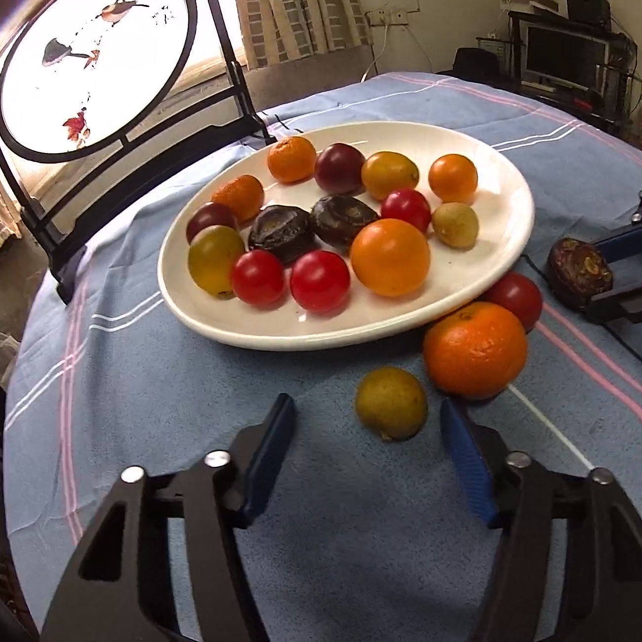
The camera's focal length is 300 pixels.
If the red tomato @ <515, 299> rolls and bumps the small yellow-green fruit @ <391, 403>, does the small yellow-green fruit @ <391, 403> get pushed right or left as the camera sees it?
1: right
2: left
2: left
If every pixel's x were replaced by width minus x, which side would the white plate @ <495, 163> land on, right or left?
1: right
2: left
2: left
